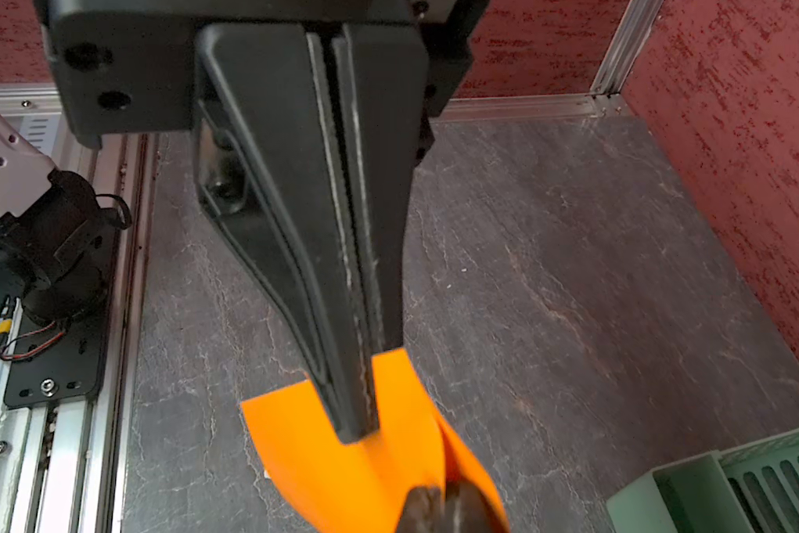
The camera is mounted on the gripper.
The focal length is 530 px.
What lateral correction lines the TCP up with the paper at 313,446? Reply in plain English. It may not be in the frame, in which case answer "none".
Answer:
The TCP must translate sideways to align with the paper at 313,446, by 0.031 meters left.
